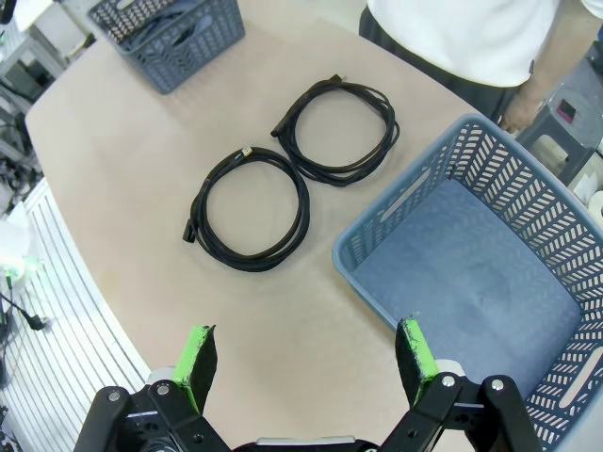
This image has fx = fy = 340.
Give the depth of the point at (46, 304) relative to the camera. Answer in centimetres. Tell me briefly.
Roughly 62.2 cm from the viewpoint.
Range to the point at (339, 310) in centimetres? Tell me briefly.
I'd say 39.6 cm.
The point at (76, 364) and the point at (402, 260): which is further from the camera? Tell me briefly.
The point at (76, 364) is more distant.
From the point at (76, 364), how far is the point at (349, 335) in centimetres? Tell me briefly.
Approximately 58.0 cm.
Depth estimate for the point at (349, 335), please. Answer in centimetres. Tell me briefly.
I'd say 38.6 cm.
